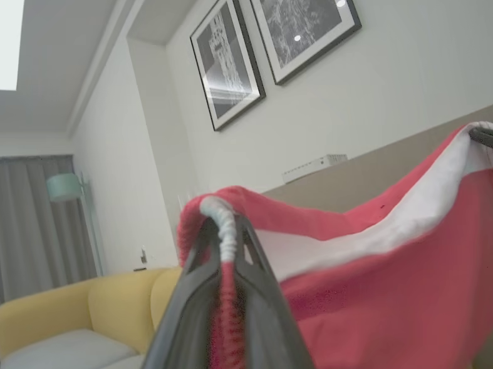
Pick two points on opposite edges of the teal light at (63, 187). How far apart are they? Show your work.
Physical span ≈ 30.0 cm
Edges: (47, 190), (80, 184)
Span in the image = sqrt((80 - 47)^2 + (190 - 184)^2) = 34 px
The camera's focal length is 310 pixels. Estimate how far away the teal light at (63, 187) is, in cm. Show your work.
Distance from the camera = focal length * physical span / span in the image = 310 * 30.0 / 34 = 273.5 cm
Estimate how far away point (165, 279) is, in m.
1.401
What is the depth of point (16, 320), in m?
2.151
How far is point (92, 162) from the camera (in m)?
2.905
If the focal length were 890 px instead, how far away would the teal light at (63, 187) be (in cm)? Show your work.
Distance from the camera = focal length * physical span / span in the image = 890 * 30.0 / 34 = 785.3 cm
